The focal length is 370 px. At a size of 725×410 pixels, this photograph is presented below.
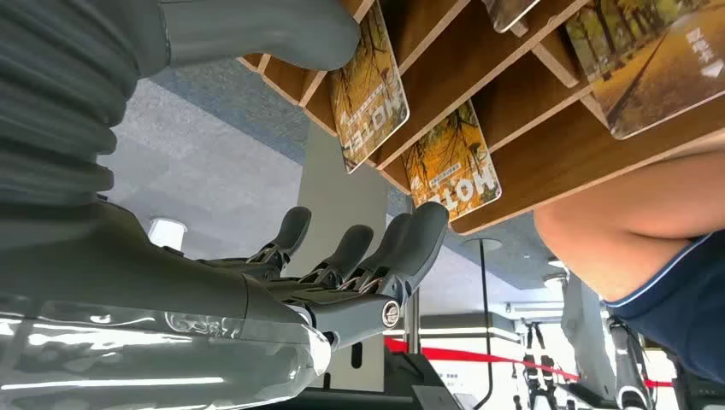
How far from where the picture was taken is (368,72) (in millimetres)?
169

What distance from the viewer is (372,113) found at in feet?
0.543

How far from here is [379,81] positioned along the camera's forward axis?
0.161 meters
